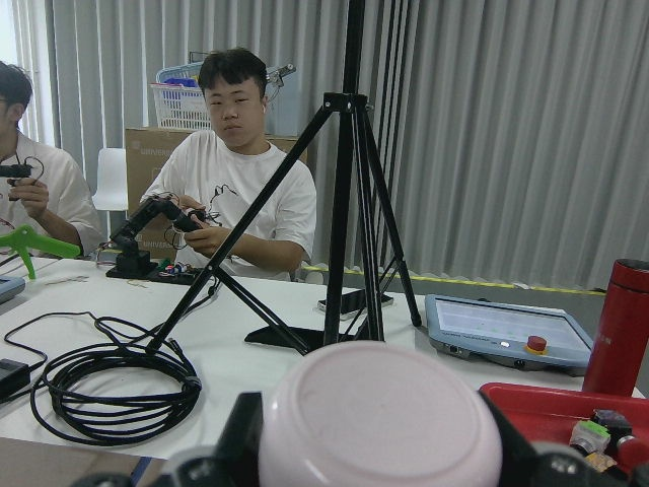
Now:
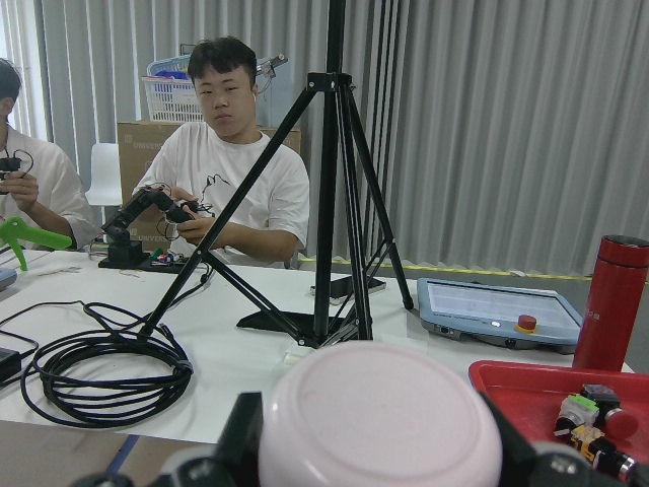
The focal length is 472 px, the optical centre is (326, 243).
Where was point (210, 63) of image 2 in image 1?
[220, 74]
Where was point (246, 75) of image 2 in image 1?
[256, 87]
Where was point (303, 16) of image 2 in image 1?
[312, 26]
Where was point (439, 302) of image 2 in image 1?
[448, 320]
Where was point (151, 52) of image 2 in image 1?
[160, 59]
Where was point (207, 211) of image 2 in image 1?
[214, 220]
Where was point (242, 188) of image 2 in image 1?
[257, 202]
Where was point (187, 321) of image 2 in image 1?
[194, 334]
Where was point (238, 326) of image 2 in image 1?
[246, 341]
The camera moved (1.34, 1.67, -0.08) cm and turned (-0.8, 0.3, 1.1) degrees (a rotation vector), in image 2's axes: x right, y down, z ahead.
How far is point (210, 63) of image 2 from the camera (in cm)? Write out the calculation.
Same point in image 1: (220, 74)
Lens distortion: small
Without the rotation = (220, 74) rotated by (0.8, -0.3, -1.1) degrees = (214, 68)
Parallax in y = 68 - 63 = 5 px, too small to triangulate
Estimated depth ~ 128.0 cm
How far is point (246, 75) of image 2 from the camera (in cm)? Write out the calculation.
Same point in image 1: (256, 87)
Lens distortion: small
Without the rotation = (256, 87) rotated by (0.8, -0.3, -1.1) degrees = (250, 81)
Parallax in y = 81 - 75 = 6 px, too small to triangulate
Estimated depth ~ 132.9 cm
